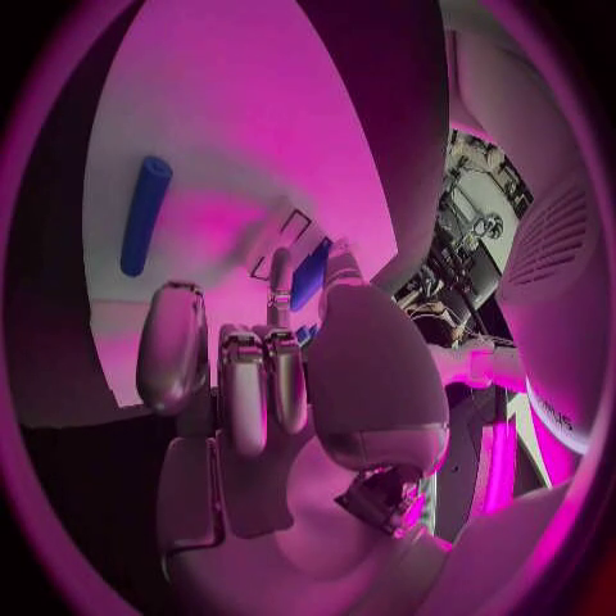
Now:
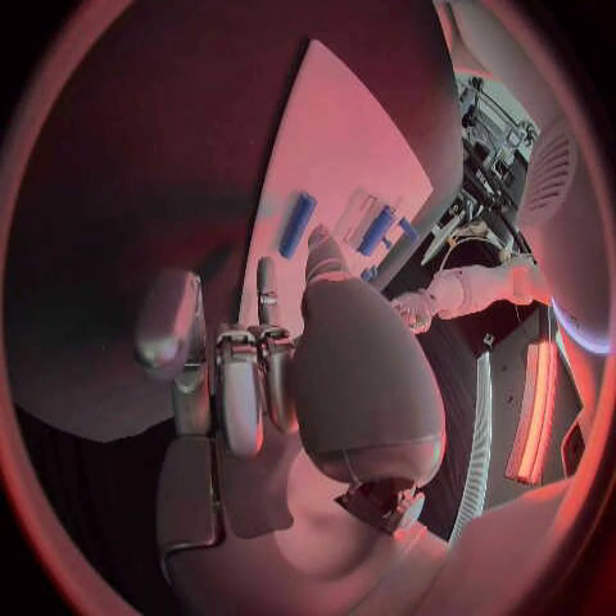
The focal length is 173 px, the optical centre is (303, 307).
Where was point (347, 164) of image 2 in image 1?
[258, 140]
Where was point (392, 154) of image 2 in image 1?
[347, 165]
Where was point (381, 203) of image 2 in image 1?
[320, 233]
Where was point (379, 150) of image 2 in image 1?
[325, 145]
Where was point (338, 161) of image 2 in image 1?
[238, 125]
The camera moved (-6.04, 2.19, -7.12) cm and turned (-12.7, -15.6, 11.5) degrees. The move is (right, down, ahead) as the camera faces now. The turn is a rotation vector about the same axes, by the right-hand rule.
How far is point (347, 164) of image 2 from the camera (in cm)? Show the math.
In image 1: (258, 140)
Lens distortion: too large to triangulate
Estimated depth ≈ 13.4 cm
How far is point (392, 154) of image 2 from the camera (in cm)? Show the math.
In image 1: (347, 165)
Lens distortion: too large to triangulate
Estimated depth ≈ 15.2 cm
